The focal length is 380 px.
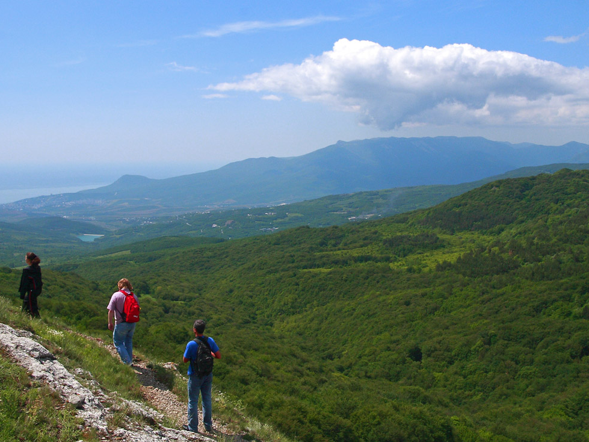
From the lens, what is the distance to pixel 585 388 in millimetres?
34249

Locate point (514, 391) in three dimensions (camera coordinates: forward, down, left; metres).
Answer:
(38.14, 16.43, -21.15)

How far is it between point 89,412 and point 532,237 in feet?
252

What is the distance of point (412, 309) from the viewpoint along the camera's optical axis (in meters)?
53.6

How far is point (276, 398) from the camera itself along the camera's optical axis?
45.9 feet

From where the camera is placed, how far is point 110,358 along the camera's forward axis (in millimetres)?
8563

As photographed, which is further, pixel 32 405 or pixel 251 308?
pixel 251 308

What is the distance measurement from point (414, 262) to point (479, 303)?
68.8 feet

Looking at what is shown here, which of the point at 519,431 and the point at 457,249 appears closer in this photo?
the point at 519,431

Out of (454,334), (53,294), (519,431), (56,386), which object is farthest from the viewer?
(454,334)

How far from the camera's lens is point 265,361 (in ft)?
87.5

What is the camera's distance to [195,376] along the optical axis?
686 centimetres

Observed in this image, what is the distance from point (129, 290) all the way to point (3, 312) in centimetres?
271

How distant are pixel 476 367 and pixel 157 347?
123 ft

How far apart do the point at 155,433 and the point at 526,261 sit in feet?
218

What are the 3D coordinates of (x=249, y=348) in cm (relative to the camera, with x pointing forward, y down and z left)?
(3228, 1076, 381)

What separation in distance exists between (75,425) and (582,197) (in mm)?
95005

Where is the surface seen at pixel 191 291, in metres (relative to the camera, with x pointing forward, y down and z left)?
(69.35, 12.86, 18.88)

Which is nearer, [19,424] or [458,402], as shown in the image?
[19,424]

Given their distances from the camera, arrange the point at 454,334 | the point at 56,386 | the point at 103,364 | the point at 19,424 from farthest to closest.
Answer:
the point at 454,334 > the point at 103,364 > the point at 56,386 > the point at 19,424

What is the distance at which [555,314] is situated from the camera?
149ft

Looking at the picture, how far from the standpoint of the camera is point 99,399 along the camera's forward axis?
6.01m

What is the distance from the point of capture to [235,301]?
69112mm
